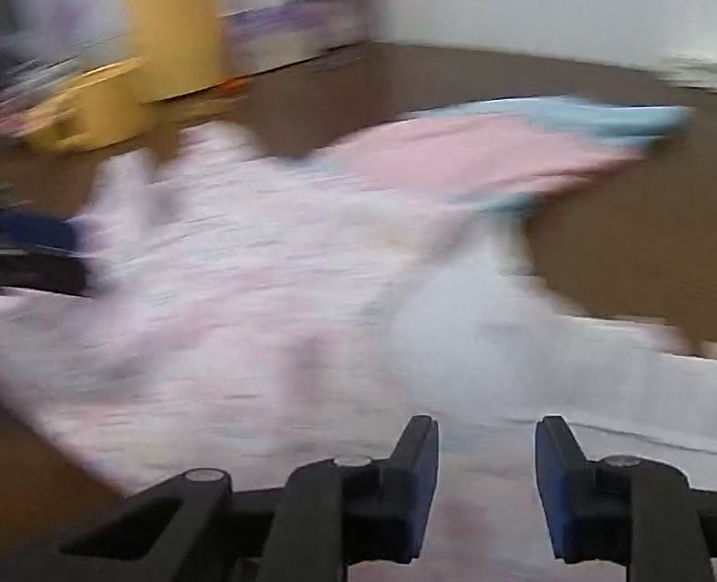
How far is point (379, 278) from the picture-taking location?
37.1 centimetres

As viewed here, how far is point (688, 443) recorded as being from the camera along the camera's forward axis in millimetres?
228

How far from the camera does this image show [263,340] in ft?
1.148

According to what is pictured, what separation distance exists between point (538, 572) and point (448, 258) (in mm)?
197

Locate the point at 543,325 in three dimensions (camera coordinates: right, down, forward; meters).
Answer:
(0.078, 0.015, 0.276)

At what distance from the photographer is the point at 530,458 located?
236 millimetres

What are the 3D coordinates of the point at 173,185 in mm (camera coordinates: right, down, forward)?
(-140, -76, 487)

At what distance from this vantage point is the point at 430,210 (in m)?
0.369

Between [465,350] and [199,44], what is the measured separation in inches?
27.14

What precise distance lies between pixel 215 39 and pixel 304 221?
21.63 inches

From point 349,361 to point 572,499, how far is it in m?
0.230

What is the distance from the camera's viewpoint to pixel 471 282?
34.2 centimetres

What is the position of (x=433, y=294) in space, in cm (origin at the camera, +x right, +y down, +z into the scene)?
(3.9, 0.2, 34.5)

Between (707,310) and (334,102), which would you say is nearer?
(707,310)

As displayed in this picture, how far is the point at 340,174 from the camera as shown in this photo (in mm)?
480

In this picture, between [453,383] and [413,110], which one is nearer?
[453,383]

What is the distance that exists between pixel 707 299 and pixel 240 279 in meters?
0.265

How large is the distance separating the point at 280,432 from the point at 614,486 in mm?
211

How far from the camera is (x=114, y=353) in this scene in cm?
35.9

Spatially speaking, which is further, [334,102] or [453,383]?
[334,102]

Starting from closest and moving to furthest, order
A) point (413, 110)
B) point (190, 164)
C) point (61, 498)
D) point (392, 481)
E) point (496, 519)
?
1. point (392, 481)
2. point (496, 519)
3. point (61, 498)
4. point (190, 164)
5. point (413, 110)

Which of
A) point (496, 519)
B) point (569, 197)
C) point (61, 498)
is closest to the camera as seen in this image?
point (496, 519)

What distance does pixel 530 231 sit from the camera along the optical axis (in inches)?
15.87
